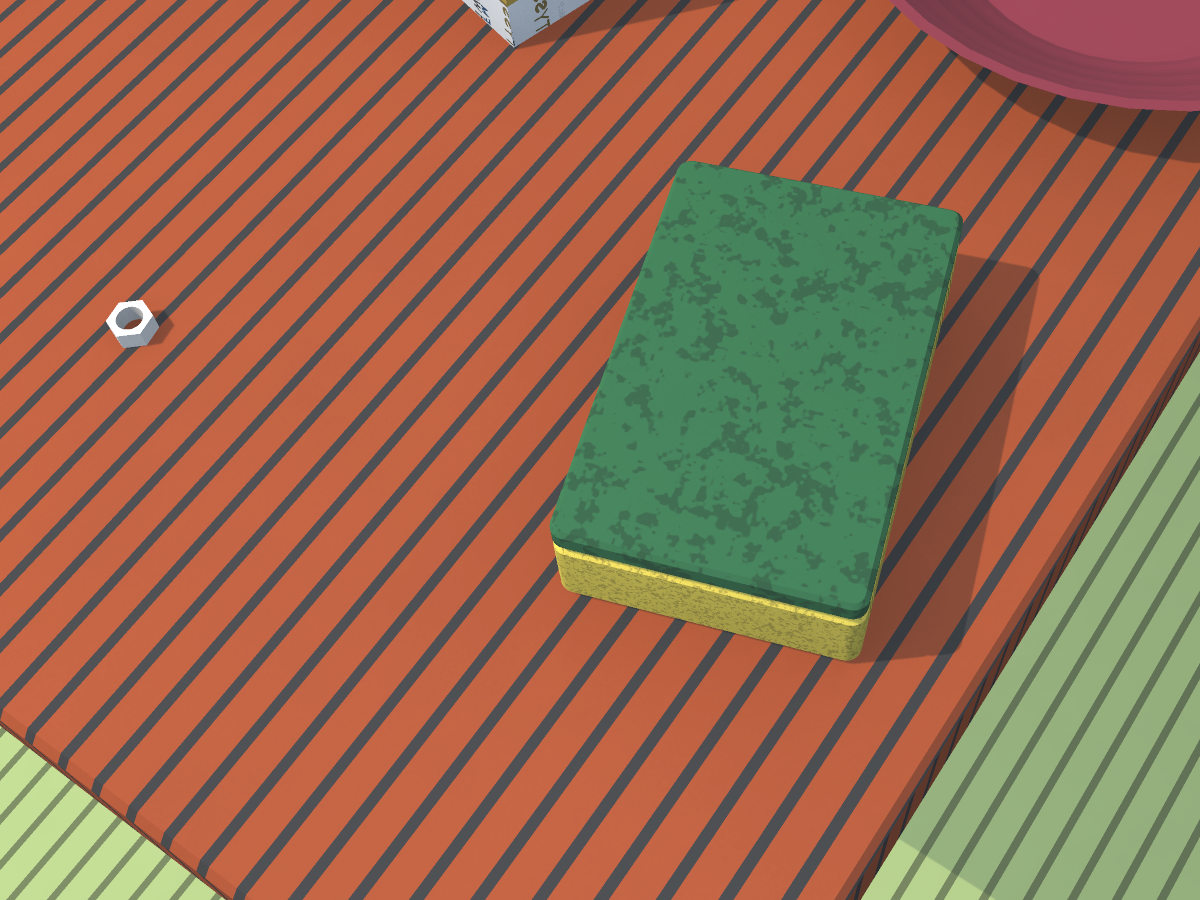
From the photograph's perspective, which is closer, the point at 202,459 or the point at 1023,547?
the point at 1023,547

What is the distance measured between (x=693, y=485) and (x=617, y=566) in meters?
0.022

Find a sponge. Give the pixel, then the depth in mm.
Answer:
(759, 408), 320 mm

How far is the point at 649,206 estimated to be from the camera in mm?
383

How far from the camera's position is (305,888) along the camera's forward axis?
305 millimetres

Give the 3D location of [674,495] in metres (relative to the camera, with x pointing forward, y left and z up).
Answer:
(0.312, -0.015, -0.009)

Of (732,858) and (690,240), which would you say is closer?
(732,858)

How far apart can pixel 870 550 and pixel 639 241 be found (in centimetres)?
11.0

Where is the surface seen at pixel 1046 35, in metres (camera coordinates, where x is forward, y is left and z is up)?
(0.395, -0.111, 0.103)

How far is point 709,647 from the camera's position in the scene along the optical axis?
324 mm

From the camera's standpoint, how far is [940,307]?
0.330 metres

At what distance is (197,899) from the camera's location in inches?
44.58

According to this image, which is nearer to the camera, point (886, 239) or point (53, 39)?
point (886, 239)

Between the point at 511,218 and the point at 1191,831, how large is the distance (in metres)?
0.900

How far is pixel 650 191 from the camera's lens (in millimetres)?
385

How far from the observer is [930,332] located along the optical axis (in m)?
0.326

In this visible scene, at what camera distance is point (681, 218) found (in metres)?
0.346

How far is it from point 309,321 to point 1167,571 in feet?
3.204
